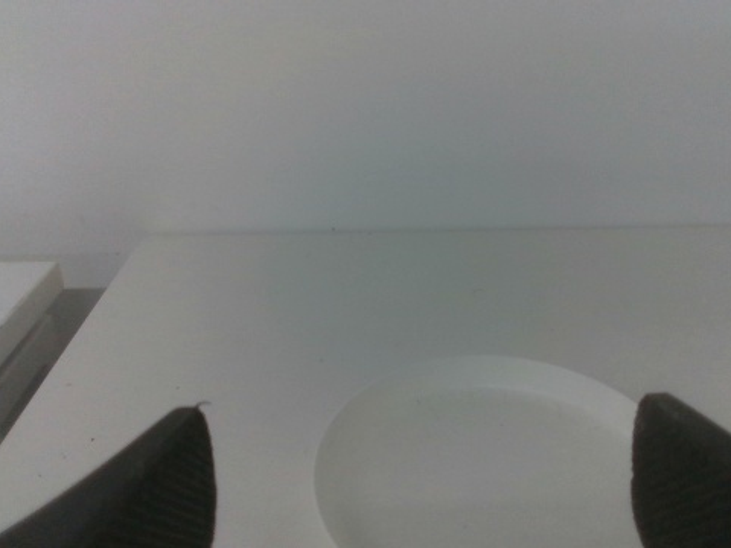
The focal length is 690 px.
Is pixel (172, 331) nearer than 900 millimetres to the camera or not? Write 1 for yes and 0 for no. 1
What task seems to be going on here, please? The gripper seems to be approaching or hovering near a round white dish, perhaps to pick it up or place something in it.
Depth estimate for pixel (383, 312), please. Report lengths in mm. 516 millimetres
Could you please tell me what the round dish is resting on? A flat, pale surface
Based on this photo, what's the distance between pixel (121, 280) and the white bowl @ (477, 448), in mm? 338 millimetres
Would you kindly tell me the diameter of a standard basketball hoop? 18 inches (about 46 cm)
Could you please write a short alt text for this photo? Two dark gripper fingers reach over a pale surface with a round white dish on it.
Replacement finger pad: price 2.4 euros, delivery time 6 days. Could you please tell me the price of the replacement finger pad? The replacement finger pad costs 2.4 euros.
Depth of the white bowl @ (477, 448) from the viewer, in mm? 381 millimetres
